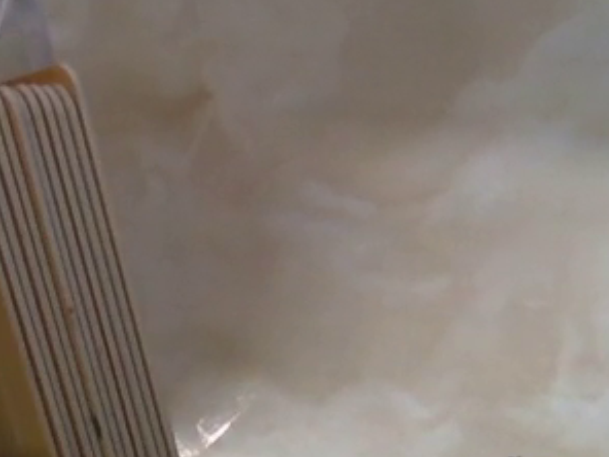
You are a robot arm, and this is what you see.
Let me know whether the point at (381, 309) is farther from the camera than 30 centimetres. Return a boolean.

false

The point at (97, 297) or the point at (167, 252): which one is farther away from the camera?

the point at (167, 252)

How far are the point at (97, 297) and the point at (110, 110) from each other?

7.2 centimetres

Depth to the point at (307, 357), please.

15.4 centimetres

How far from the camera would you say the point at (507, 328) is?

15.5 centimetres

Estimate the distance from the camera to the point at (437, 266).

15.2 centimetres

